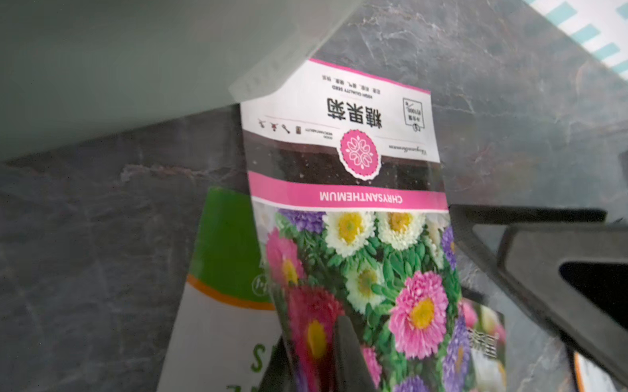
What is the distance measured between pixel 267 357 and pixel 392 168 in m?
0.10

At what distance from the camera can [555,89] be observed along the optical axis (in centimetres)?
24.0

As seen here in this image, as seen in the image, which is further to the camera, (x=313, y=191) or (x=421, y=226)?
(x=421, y=226)

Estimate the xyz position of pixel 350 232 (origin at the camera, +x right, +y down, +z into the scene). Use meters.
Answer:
(0.016, 0.014, 0.118)

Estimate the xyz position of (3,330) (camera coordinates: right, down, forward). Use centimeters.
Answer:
(-8.1, 3.3, 7.2)

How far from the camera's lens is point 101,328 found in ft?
0.26

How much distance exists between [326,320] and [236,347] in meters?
0.03

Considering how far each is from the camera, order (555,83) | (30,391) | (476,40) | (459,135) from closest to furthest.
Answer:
(30,391) → (459,135) → (476,40) → (555,83)

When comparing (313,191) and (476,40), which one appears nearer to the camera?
(313,191)

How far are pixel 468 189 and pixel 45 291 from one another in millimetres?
194

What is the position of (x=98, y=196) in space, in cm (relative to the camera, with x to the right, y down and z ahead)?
(-6.7, 0.0, 8.4)

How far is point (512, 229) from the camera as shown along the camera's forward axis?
94 mm

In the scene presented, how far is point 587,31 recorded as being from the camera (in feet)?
1.04

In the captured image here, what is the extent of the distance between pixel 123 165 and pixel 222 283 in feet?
0.16

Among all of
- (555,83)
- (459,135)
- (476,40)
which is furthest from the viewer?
(555,83)

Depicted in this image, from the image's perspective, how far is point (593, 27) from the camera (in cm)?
31.2

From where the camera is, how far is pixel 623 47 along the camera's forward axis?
0.34 meters

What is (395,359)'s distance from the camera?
0.11 metres

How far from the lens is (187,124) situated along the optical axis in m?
0.10

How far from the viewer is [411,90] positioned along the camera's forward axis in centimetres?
15.2

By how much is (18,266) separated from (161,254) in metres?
0.03

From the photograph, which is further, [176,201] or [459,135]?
[459,135]

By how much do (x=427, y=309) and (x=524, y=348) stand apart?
97 mm
